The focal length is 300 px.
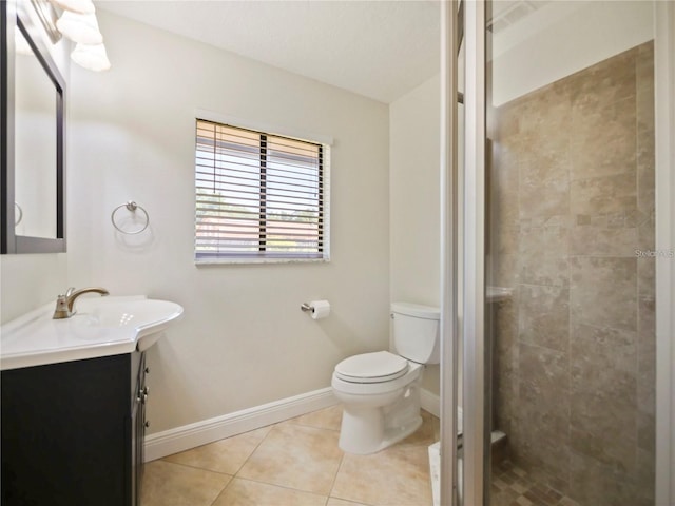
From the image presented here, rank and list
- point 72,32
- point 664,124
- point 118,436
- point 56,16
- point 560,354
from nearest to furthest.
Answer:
point 664,124, point 560,354, point 118,436, point 72,32, point 56,16

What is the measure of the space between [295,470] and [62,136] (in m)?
1.91

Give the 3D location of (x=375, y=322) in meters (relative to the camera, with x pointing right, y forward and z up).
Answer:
(0.30, 2.33, -0.54)

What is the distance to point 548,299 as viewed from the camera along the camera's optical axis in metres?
0.67

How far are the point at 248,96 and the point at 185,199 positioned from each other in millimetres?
764

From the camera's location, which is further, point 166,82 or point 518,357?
point 166,82

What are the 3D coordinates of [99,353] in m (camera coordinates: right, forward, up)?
(-0.60, 0.75, -0.25)

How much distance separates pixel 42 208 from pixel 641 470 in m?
1.89

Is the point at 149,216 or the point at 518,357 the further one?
the point at 149,216

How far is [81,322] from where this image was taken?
1022mm

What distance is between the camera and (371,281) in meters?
2.32

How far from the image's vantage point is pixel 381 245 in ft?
7.73

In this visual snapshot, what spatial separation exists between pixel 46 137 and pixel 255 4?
3.63 ft

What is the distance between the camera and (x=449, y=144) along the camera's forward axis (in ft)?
2.77

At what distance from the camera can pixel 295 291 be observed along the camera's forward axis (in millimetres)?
2016

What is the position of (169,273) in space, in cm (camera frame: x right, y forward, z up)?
(-92, 162, -11)

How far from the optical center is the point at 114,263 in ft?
4.90

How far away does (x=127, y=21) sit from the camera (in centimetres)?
153

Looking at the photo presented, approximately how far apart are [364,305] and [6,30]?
2.11m

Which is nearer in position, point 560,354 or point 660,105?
point 660,105

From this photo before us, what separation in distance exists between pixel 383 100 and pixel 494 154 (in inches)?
74.5

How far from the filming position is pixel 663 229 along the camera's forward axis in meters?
0.50

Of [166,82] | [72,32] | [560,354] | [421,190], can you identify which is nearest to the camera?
[560,354]
